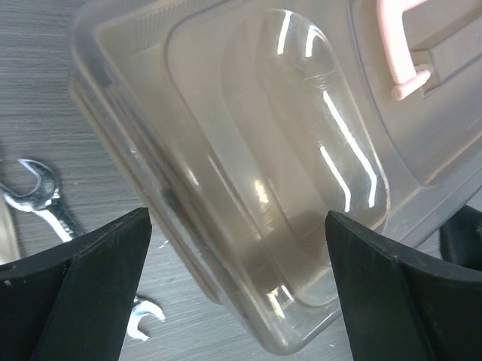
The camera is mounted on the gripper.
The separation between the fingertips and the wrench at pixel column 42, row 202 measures 23.0 centimeters.
